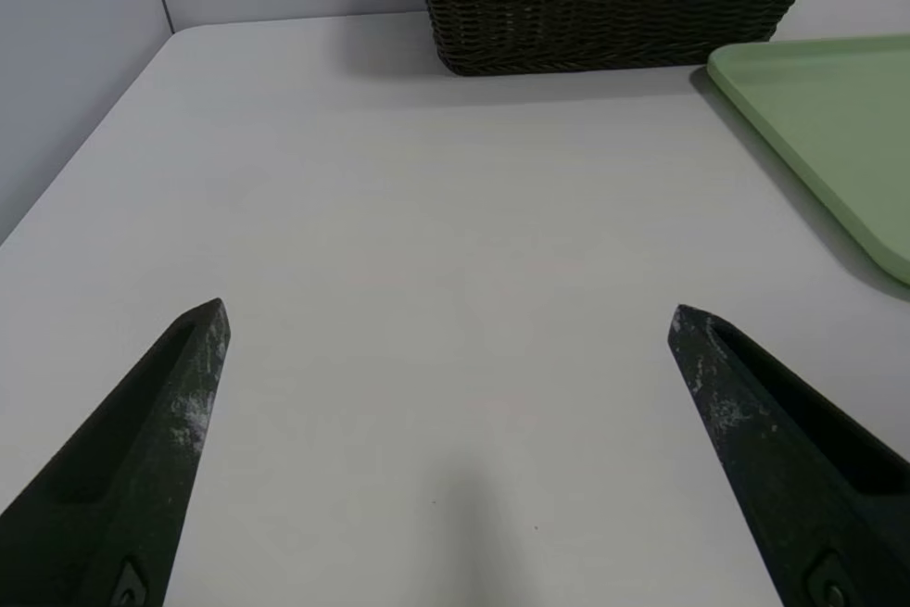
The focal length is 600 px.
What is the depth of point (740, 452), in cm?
9.9
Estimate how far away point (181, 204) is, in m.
0.336
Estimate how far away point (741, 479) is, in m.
0.099
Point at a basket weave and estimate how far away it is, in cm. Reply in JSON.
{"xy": [499, 35], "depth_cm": 41.1}
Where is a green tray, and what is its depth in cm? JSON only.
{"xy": [873, 107], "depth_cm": 36.1}
